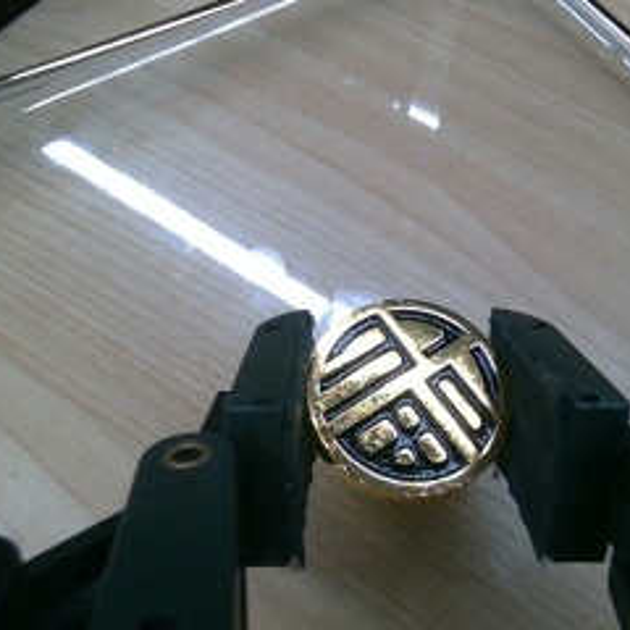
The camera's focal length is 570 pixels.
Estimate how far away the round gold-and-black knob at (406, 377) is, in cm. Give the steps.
True span ≈ 2.9 cm
Endpoints: (406, 300), (406, 494)
Apparent span = 494 - 300 = 194 px
Depth = focal length * true span / apparent span = 570 * 2.9 / 194 = 8.5 cm
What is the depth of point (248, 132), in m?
0.158
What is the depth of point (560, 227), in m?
0.148
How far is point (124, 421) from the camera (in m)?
0.124
